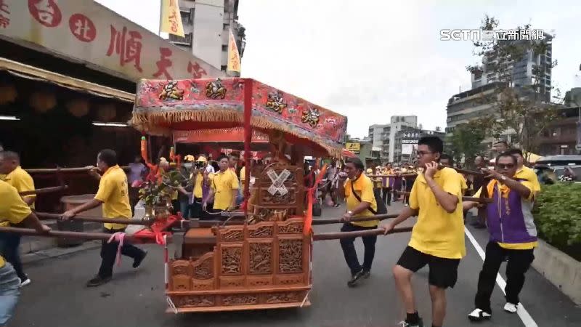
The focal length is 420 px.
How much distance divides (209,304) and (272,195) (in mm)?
1293

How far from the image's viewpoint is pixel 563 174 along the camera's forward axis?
13.0 m

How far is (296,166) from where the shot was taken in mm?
4891

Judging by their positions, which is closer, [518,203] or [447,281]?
[447,281]

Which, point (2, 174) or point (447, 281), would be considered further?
point (2, 174)

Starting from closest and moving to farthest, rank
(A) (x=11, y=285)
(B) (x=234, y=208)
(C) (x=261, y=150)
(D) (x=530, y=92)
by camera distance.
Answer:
(A) (x=11, y=285)
(B) (x=234, y=208)
(C) (x=261, y=150)
(D) (x=530, y=92)

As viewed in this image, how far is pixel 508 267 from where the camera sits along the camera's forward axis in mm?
4473

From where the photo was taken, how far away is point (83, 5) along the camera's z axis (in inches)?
347

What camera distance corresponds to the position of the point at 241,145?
424 inches

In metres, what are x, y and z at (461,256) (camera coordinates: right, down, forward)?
(1.49, 0.82, 3.64)

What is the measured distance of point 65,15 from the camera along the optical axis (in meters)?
8.39

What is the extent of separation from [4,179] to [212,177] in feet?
13.1

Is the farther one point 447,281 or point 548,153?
point 548,153

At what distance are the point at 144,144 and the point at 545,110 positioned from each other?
51.6 ft

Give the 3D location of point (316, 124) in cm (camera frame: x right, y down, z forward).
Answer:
(28, -43, 457)

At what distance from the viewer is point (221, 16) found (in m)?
45.8

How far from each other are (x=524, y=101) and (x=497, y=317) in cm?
1350

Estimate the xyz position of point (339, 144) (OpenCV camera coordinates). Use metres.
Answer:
(0.55, -0.21, 4.68)

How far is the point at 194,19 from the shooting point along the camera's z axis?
45.1 m

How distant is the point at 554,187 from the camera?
713 centimetres

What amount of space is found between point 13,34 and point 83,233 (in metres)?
5.05

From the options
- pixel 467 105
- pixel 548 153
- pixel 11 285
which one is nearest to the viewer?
pixel 11 285

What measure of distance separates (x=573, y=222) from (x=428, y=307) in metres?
2.10
